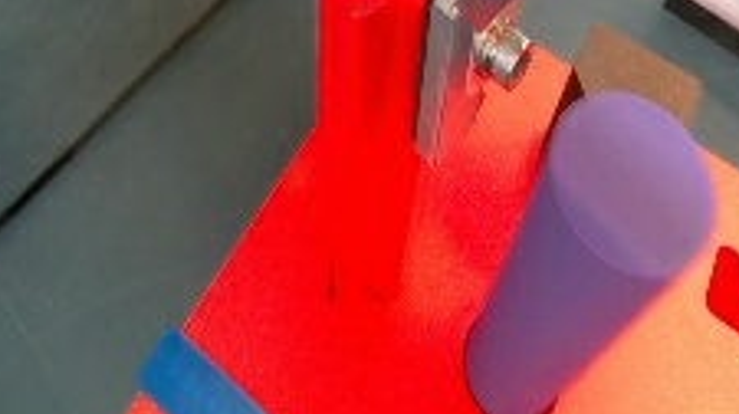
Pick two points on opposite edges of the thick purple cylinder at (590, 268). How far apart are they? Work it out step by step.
True size ~ 3.1 cm
Edges: (517, 238), (654, 295)
Apparent size = sqrt((654 - 517)**2 + (295 - 238)**2) = 148 px
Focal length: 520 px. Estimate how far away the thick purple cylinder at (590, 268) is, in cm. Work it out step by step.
Distance = focal length * true size / apparent size = 520 * 3.1 / 148 = 10.9 cm
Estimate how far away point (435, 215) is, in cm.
21.1
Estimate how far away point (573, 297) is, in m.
0.110
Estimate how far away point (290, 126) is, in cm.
28.9
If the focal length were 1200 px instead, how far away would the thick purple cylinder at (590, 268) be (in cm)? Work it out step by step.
Distance = focal length * true size / apparent size = 1200 * 3.1 / 148 = 25.1 cm
